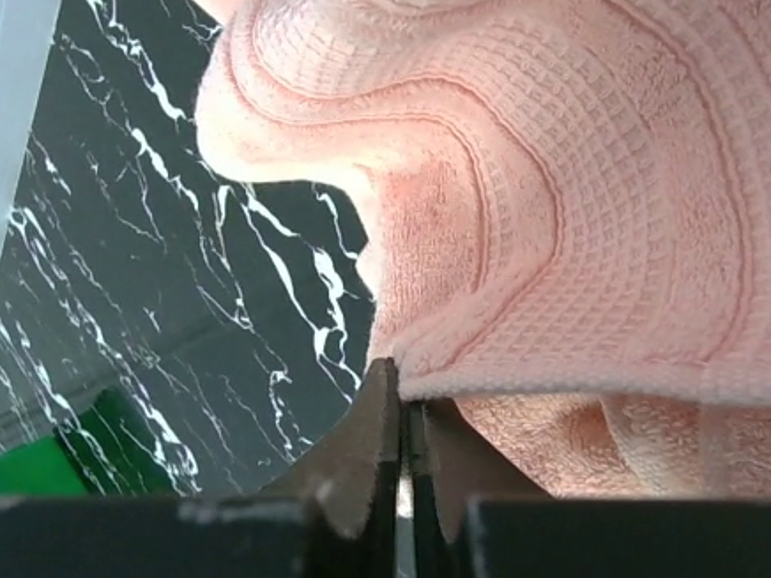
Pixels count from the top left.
Measured from the fingertips, the towel located at x=637, y=108 is 7.2 centimetres away.
